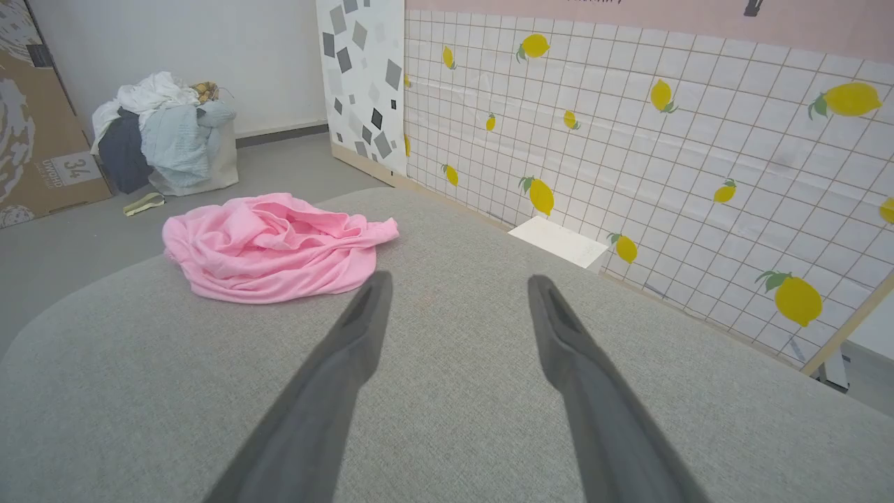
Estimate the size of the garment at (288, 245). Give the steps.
Actual size ≈ 21.1 cm
Endpoints: (176, 261), (397, 231)
Size in the image = √((397 − 176)² + (261 − 231)²) = 223 px
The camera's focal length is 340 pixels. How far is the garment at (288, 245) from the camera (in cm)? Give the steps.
Depth = focal length × actual size ÷ size in the image = 340 × 21.1 ÷ 223 = 32.2 cm
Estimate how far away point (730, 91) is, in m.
0.542
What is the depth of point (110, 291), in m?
0.314
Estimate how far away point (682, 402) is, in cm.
24.7
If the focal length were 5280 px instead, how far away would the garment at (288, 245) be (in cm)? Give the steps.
Depth = focal length × actual size ÷ size in the image = 5280 × 21.1 ÷ 223 = 499.6 cm
